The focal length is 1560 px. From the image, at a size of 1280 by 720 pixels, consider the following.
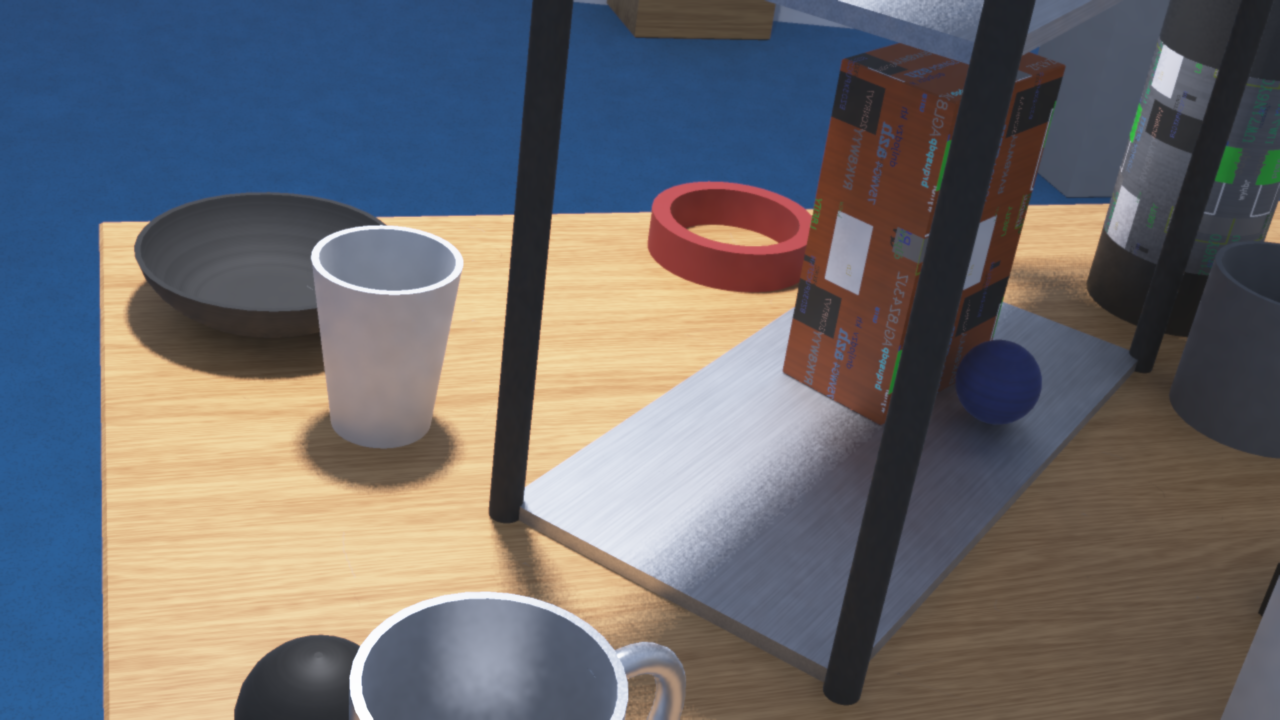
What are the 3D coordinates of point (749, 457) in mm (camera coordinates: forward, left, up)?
(715, -50, -45)

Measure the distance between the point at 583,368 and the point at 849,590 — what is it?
0.824 ft

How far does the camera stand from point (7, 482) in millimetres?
1628

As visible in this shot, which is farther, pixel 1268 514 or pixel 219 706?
pixel 1268 514

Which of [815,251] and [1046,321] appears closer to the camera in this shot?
[815,251]

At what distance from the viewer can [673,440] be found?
72.0 centimetres

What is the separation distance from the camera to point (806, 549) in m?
0.659

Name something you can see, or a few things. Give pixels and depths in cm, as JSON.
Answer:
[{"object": "ball", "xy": [998, 382], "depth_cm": 74.1}, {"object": "box", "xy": [894, 218], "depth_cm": 71.0}]

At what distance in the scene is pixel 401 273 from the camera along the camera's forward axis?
71.0 centimetres

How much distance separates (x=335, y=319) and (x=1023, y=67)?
0.335 m

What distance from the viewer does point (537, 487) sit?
2.213 ft

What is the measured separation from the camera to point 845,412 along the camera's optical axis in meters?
0.760

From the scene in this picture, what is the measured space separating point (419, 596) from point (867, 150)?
285 millimetres

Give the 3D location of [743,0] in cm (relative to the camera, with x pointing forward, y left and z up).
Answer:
(313.5, -20.9, 72.4)

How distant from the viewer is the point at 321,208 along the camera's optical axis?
83.4 centimetres

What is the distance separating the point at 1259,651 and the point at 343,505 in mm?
366

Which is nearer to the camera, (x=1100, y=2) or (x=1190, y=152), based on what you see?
(x=1100, y=2)

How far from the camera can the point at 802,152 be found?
8.829ft
